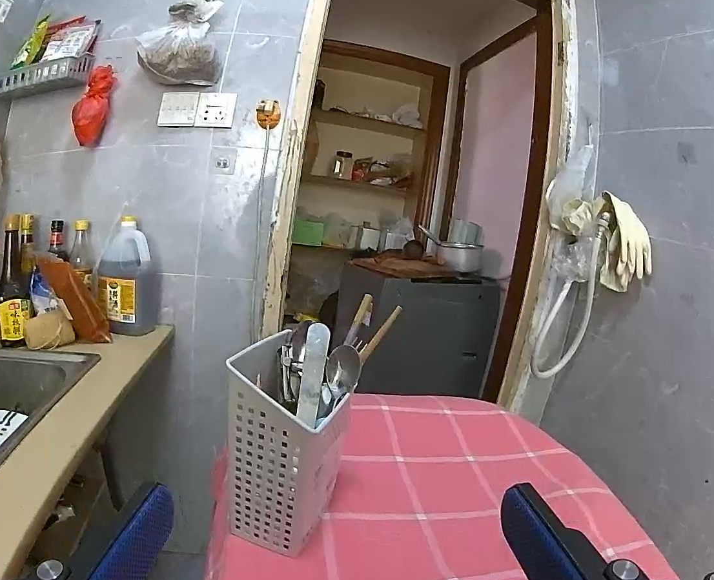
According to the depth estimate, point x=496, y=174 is 163 centimetres from the camera.
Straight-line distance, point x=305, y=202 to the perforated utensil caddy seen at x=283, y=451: 207 centimetres.
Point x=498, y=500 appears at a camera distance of 41 centimetres.
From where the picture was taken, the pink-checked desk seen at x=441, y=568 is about 29 centimetres away.
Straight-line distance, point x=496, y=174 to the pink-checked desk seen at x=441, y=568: 163 centimetres.
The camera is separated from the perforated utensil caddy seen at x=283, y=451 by 27 centimetres.
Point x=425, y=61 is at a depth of 204 centimetres.
